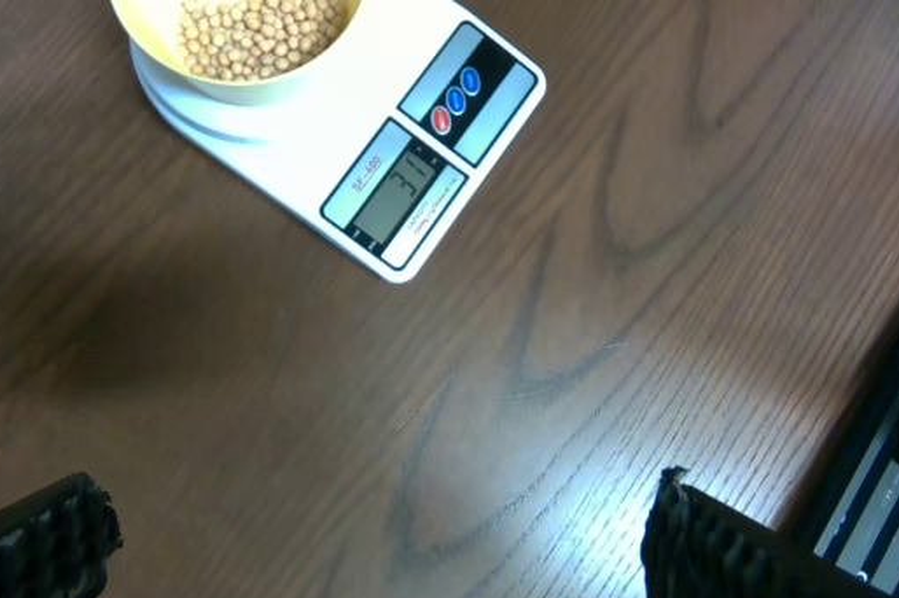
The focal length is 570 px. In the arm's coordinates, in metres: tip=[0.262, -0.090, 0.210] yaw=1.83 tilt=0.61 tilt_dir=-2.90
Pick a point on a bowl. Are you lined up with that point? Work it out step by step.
Bowl: at (240, 42)
Where the gripper would land if lowered vertically: (374, 437)
Error right in the picture ≈ -0.070 m
Error up in the picture ≈ 0.193 m
Picture right, in the arm's axes = (cos(yaw), sin(yaw)) = (cos(1.83), sin(1.83)) = (-0.256, 0.967)
Picture up, in the arm's axes = (-sin(yaw), cos(yaw)) = (-0.967, -0.256)
Move = error right × picture right + error up × picture up = -0.070 × (-0.256, 0.967) + 0.193 × (-0.967, -0.256) = (-0.169, -0.117) m
New position = tip + move = (0.262, -0.090) + (-0.169, -0.117) = (0.093, -0.207) m
Length of the move = √((-0.169)² + (-0.117)²) = 0.206 m
Lined up (within 0.02 m)? 0.206 ≥ 0.02, so no
